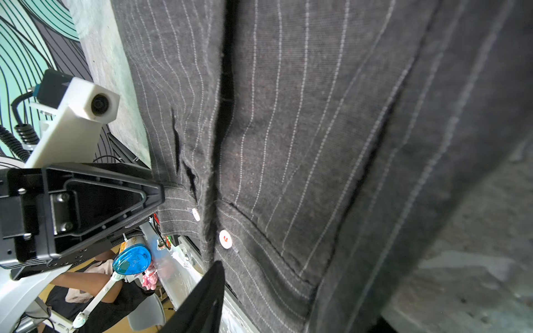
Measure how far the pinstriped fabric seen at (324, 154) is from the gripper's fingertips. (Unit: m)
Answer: 0.06 m, roughly.
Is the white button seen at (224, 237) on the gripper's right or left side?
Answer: Left, I think.
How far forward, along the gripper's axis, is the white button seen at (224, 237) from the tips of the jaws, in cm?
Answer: The white button seen at (224, 237): 4 cm.
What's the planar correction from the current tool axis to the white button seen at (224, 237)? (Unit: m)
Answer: Move the gripper 0.03 m left and 0.02 m down.
